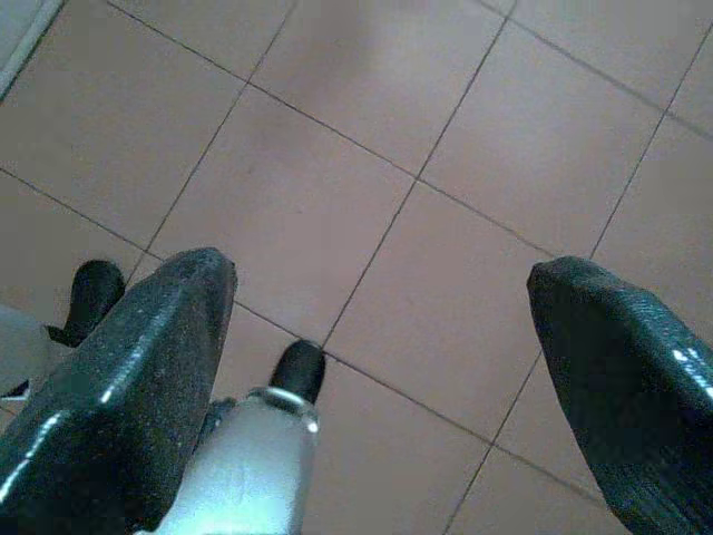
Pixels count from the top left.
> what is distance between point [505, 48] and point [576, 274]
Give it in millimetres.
Approximately 748 millimeters.
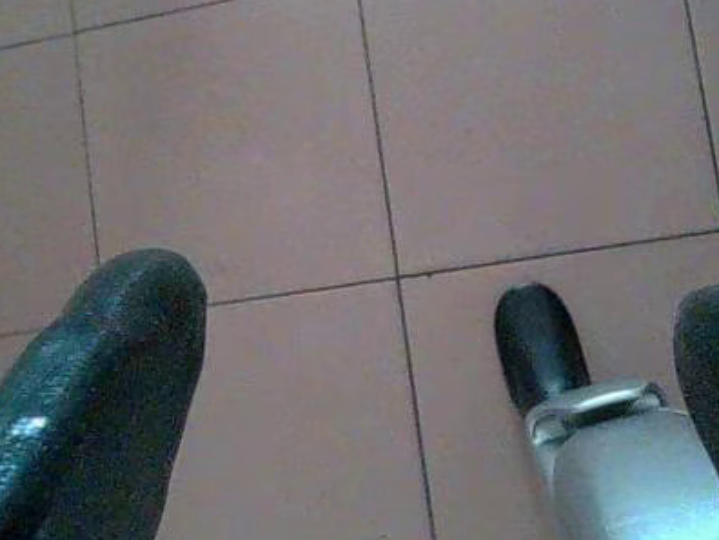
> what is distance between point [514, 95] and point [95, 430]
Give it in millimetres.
Approximately 668 millimeters.
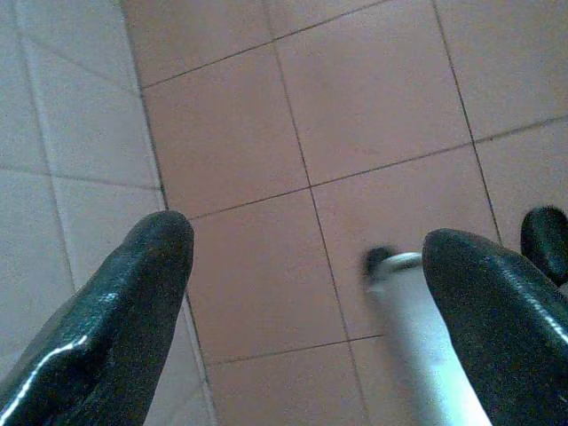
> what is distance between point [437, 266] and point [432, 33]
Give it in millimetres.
Approximately 683 millimeters.
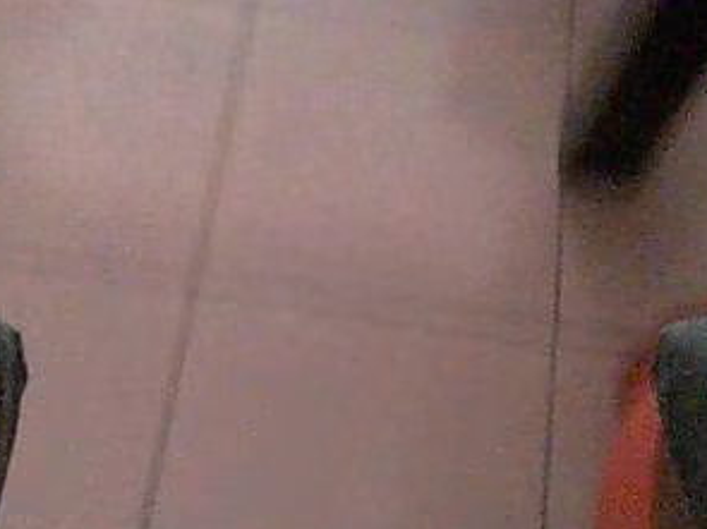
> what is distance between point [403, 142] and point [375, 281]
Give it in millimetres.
Approximately 135 millimeters.
